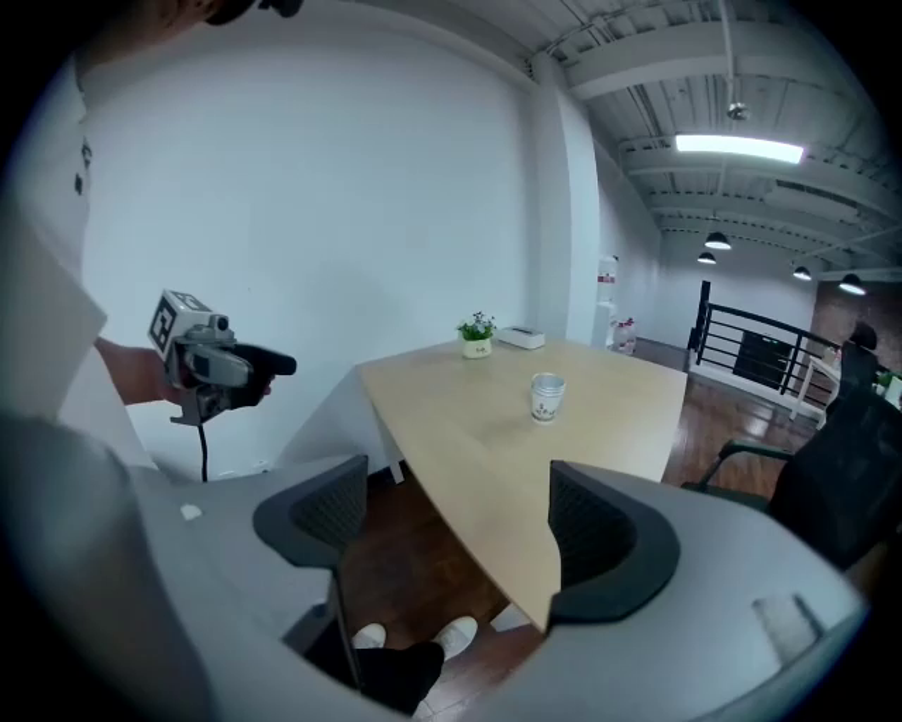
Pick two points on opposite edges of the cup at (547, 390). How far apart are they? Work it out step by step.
True size ≈ 11.8 cm
Edges: (547, 372), (547, 420)
Size in the image = 420 − 372 = 48 px
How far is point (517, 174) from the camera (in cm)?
111.4
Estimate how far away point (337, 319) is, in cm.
84.1
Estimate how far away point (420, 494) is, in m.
1.12
